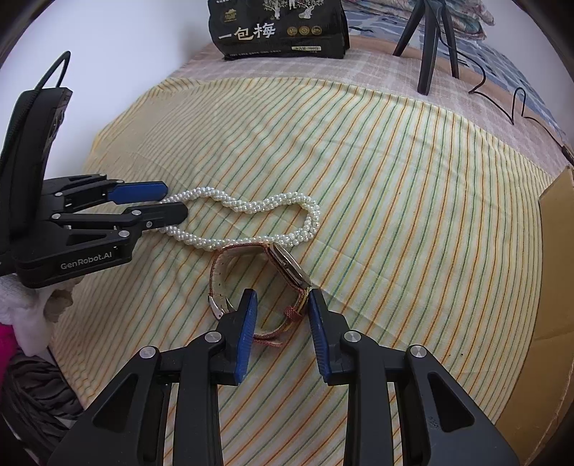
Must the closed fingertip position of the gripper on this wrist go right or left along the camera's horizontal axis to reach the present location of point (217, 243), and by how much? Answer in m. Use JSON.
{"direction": "left", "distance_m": 0.046}

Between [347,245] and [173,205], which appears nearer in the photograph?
[347,245]

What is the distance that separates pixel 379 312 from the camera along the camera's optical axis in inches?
4.44

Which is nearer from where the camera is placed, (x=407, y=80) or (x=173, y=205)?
(x=173, y=205)

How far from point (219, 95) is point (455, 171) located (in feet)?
0.92

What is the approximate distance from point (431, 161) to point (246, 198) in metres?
0.15

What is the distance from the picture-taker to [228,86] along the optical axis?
0.788 feet

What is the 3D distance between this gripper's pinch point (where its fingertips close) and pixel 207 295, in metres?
0.05

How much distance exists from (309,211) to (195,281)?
0.09 meters

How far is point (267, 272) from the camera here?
136 millimetres

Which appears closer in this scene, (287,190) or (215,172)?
(287,190)

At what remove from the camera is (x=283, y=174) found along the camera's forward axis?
0.534 ft

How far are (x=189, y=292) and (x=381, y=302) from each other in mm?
124

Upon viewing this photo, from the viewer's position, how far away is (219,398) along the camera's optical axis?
10.9 cm

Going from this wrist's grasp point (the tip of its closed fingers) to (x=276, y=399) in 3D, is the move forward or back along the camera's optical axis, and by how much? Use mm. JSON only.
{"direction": "back", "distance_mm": 25}

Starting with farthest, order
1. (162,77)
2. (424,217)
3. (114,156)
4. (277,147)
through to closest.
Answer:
1. (162,77)
2. (114,156)
3. (277,147)
4. (424,217)

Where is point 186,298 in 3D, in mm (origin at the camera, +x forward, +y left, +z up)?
(140, 68, -42)

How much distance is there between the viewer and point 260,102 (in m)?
0.21

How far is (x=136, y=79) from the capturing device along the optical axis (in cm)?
28.5

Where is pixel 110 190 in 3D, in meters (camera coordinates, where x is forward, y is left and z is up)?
(0.142, 0.146, 0.041)

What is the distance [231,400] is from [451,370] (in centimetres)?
13.7

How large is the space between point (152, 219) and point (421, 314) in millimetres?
186

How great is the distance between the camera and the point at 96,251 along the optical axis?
8.7cm

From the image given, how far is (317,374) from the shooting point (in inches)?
4.20

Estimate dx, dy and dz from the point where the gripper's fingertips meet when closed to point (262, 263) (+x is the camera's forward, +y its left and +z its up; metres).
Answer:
(0.010, 0.014, 0.021)

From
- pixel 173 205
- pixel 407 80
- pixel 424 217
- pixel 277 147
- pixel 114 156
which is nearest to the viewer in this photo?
pixel 424 217

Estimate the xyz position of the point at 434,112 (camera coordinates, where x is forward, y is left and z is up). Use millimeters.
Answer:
(162, -158, 132)
